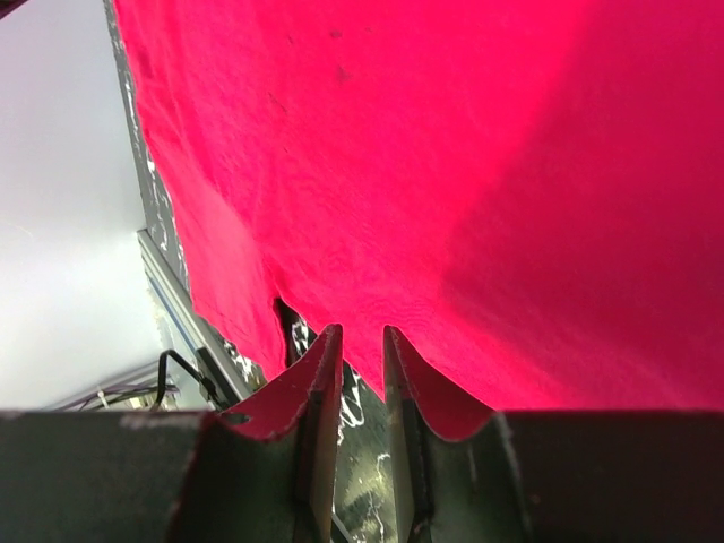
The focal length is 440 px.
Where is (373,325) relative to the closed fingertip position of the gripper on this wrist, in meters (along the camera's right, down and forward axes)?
(0.005, 0.003, 0.052)

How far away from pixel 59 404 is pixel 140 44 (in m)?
0.605

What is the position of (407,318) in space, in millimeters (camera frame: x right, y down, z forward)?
(17, 17, 180)

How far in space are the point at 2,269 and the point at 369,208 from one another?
0.552 metres

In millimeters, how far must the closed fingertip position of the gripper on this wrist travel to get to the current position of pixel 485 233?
52

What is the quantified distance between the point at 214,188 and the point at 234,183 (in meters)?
0.034

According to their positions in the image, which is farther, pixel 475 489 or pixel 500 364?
pixel 500 364

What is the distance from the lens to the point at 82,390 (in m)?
0.698

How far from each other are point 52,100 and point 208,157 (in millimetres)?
271

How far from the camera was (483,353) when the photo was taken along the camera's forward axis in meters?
0.152

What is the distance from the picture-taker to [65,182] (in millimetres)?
497

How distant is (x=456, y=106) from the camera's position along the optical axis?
0.128m

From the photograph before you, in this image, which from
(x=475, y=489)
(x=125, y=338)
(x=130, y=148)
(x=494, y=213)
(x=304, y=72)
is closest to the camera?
(x=475, y=489)

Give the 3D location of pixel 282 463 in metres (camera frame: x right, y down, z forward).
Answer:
(-0.009, 0.020, 0.047)

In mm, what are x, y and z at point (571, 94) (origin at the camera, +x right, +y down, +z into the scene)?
(48, -42, 102)

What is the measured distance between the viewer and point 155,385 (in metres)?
0.750

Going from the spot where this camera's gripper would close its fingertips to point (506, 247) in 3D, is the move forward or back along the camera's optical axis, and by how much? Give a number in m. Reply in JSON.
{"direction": "back", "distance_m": 0.019}

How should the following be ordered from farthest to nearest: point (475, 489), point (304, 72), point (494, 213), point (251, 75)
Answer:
point (251, 75)
point (304, 72)
point (494, 213)
point (475, 489)

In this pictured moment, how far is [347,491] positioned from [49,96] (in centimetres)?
46.0

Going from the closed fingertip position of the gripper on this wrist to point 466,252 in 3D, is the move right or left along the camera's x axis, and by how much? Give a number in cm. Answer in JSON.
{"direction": "right", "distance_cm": 3.4}

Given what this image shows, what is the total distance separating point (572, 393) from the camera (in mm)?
128

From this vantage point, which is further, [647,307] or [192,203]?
[192,203]

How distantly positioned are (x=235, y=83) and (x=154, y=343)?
0.630 m

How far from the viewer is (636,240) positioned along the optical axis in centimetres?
10.1

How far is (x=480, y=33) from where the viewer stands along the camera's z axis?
115 mm

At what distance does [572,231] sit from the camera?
113 millimetres

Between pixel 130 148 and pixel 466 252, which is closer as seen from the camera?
pixel 466 252
